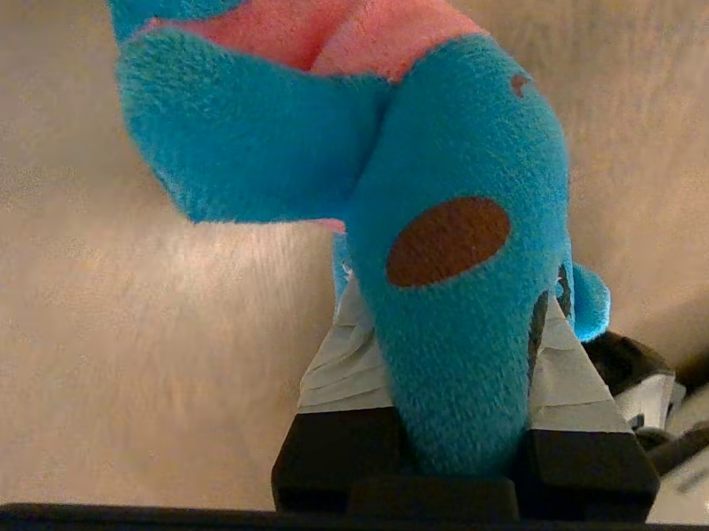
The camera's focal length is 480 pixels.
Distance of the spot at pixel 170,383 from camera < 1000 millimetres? Yes.
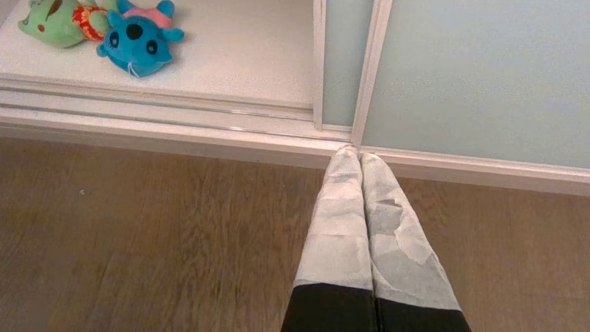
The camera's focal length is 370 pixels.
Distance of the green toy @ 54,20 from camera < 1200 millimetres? Yes.
